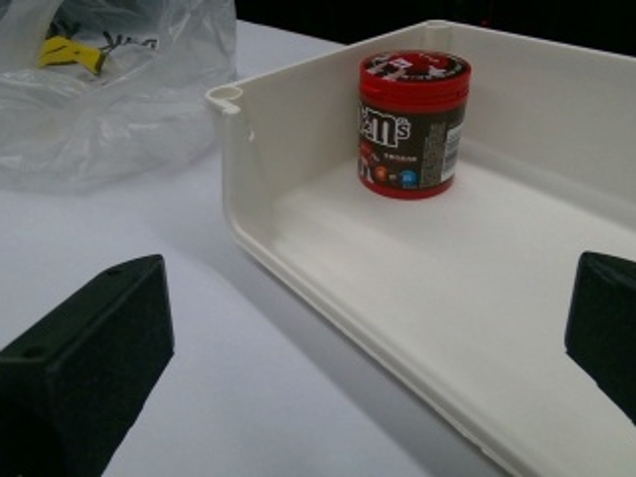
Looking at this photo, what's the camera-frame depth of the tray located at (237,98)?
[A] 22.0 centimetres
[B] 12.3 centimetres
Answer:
A
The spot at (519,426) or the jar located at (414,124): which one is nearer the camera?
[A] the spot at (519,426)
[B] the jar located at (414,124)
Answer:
A
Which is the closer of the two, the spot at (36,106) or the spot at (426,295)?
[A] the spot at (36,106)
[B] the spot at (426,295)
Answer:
B
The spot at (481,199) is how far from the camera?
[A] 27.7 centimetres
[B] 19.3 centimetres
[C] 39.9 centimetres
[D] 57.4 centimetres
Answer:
A
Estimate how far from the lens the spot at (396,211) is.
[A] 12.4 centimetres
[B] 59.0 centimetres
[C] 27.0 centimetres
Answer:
C
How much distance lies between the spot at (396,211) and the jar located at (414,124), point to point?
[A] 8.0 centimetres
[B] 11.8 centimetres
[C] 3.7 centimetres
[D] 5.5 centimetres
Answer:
D
